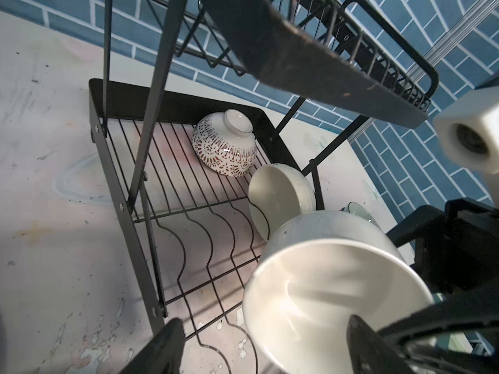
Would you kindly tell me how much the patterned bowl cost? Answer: I'm sorry, but I can't tell from the photo how much the patterned bowl cost.
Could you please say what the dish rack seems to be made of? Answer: The dish rack seems to be made of black-coated metal.
Camera distance of the brown-patterned bowl located at (224, 145)? Round it. Answer: 0.31 meters
What's the camera depth reading for the cream bowl located at (279, 197)? Round it. Answer: 0.31 meters
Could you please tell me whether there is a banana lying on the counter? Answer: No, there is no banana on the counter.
For my lab report, what is the width of the brown-patterned bowl located at (224, 145)? Round it. Answer: 0.10 meters
